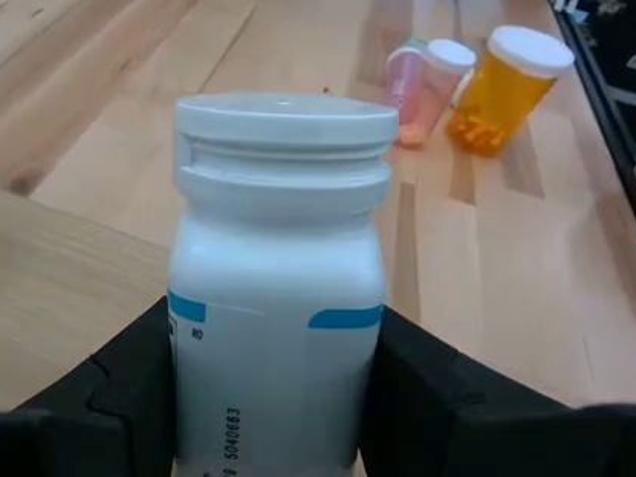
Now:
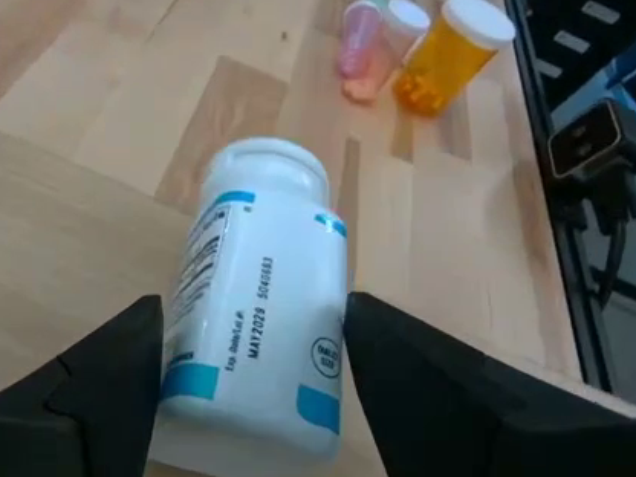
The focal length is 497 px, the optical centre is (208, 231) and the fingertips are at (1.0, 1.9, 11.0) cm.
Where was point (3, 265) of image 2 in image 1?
[33, 331]
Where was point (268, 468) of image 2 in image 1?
out of view
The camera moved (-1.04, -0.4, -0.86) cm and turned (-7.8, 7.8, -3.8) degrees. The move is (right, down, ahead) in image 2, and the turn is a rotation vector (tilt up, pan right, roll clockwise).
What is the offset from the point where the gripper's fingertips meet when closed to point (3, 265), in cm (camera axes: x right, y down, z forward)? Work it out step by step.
Same point in image 1: (33, 331)
Lens distortion: small
With the camera's turn undone = (33, 331) rotated by (7.8, -7.8, 3.8) degrees = (-48, 251)
Disparity in x = -48 − 3 = -51 px
Pixels from centre = -48 − 208 = -256 px
Depth = (focal length × move right − pixels from centre × move ahead) ÷ disparity = (497 × (-1.04) − (-256) × (-0.86)) ÷ (-51) = (-516.88 − 220.16) ÷ (-51) = -737.04 ÷ (-51) = 14.5 cm
Right of the camera = (x − centre x) × depth ÷ focal length = (3 − 208) × 14.5 ÷ 497 = -6.0 cm
Down from the camera = (y − centre y) × depth ÷ focal length = (265 − 231) × 14.5 ÷ 497 = 1.0 cm
Offset = (right, down, depth) − fingertips = (-6.0, 1.0, 14.5) − (1.0, 1.9, 11.0) = (-7.0, -0.9, 3.5) cm
Would the fingertips close on that exact spot? no
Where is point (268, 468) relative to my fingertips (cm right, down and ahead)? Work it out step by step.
Same point in image 1: out of view, so can't triangulate
Depth by eye ≈ 10.4 cm
Right of the camera = (x − centre x) × depth ÷ focal length = (268 − 208) × 10.4 ÷ 497 = 1.3 cm
Down from the camera = (y − centre y) × depth ÷ focal length = (468 − 231) × 10.4 ÷ 497 = 5.0 cm
Offset = (right, down, depth) − fingertips = (1.3, 5.0, 10.4) − (1.0, 1.9, 11.0) = (0.3, 3.1, -0.6) cm
Would the fingertips close on that exact spot? no
